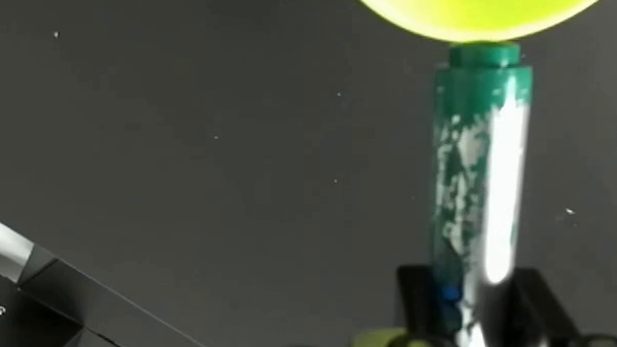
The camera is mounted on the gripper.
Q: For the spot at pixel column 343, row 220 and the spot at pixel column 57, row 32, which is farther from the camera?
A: the spot at pixel column 343, row 220
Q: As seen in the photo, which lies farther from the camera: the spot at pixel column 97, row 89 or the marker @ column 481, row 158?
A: the spot at pixel column 97, row 89
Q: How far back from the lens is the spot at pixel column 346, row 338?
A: about 47.6 centimetres
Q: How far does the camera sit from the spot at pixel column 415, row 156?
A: about 36.5 centimetres
